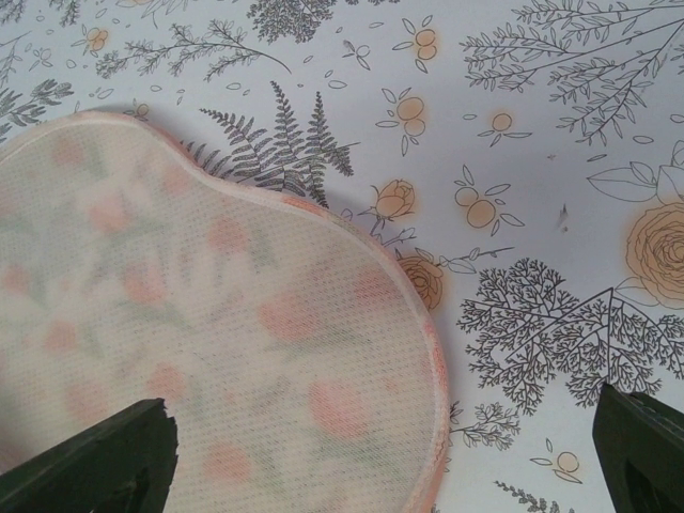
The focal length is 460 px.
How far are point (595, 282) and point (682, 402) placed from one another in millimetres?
51

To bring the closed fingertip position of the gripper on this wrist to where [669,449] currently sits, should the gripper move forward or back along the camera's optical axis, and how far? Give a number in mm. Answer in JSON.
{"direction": "back", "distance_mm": 24}

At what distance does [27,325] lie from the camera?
0.265 meters

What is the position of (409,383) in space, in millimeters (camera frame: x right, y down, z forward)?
(28, 52, 187)

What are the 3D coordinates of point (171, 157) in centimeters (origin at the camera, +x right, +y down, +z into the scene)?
(-9.0, -5.2, 25.2)

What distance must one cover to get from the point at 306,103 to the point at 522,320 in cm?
14.6

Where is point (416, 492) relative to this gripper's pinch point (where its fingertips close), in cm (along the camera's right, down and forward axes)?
(1.8, 5.8, 8.2)

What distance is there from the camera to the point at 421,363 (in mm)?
186

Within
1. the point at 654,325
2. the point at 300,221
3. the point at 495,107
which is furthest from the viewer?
the point at 300,221

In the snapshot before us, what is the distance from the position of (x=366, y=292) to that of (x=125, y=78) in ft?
0.643

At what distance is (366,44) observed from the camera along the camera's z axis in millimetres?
227

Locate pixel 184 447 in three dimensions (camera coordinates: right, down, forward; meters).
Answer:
(-0.072, 0.088, 0.217)

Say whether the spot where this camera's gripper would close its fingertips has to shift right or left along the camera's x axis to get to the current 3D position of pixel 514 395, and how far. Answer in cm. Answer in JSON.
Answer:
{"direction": "right", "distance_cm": 5.6}

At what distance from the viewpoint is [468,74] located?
20.5 centimetres

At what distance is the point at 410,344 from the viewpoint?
0.622 ft

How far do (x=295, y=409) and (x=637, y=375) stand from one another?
0.138 metres

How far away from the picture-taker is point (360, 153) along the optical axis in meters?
0.216

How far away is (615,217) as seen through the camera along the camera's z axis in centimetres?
17.1

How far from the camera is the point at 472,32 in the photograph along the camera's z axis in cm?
20.8

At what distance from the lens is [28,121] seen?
0.980 feet

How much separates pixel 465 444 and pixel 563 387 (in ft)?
0.144

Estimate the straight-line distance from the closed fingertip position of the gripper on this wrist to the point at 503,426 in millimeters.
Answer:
98

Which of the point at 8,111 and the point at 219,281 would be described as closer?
the point at 219,281

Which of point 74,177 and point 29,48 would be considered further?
point 29,48

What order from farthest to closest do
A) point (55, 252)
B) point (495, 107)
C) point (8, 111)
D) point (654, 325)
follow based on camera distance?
point (8, 111)
point (55, 252)
point (495, 107)
point (654, 325)

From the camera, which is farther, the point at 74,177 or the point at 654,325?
the point at 74,177

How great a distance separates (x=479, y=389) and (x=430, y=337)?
1.11 inches
